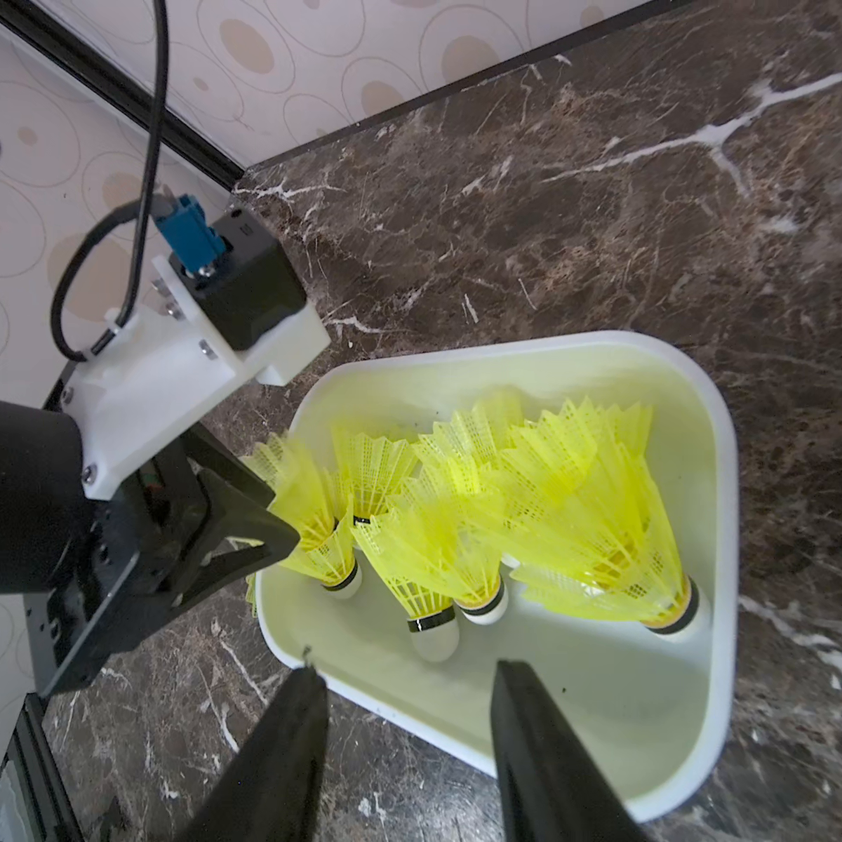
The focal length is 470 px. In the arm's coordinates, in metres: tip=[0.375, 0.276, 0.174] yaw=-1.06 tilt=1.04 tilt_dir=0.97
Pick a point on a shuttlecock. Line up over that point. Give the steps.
Shuttlecock: at (306, 504)
Where the gripper would land: (630, 666)
Gap right in the image ~ -0.155 m
Gap up in the image ~ 0.080 m
Image right, in the arm's axes = (cos(yaw), sin(yaw)) = (cos(-1.06), sin(-1.06)) = (0.489, -0.872)
Image up, in the arm's axes = (-sin(yaw), cos(yaw)) = (0.872, 0.489)
Move = gap right * image right + gap up * image up = -0.155 * (0.489, -0.872) + 0.080 * (0.872, 0.489) = (-0.006, 0.174) m
Goal = tip + move = (0.375, 0.276) + (-0.006, 0.174) = (0.369, 0.450) m
Distance to move = sqrt((-0.006)**2 + 0.174**2) = 0.174 m
Lined up before the move (within 0.02 m)? 0.174 >= 0.02, so no
